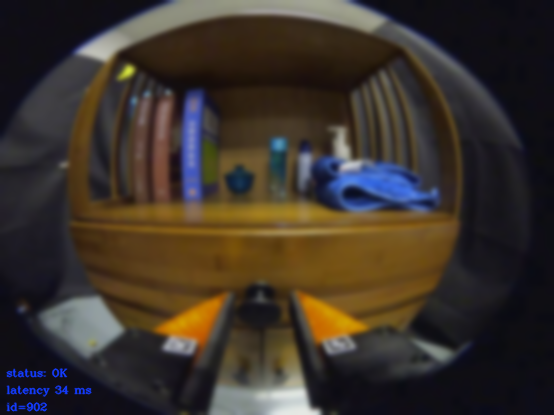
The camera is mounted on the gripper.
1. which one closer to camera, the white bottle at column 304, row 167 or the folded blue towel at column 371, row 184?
the folded blue towel
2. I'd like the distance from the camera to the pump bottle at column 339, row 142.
40.1 cm
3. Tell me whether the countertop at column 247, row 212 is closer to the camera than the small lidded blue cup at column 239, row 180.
yes
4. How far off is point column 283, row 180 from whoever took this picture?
41.7 cm
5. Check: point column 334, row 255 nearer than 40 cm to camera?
yes
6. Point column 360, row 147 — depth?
44.9 cm
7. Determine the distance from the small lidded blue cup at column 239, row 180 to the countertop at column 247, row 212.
19.8 cm
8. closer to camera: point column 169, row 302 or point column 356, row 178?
point column 169, row 302
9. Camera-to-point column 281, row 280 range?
16.1 cm
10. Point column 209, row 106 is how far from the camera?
35.4 cm
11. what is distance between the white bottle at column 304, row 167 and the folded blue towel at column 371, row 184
21.4 cm
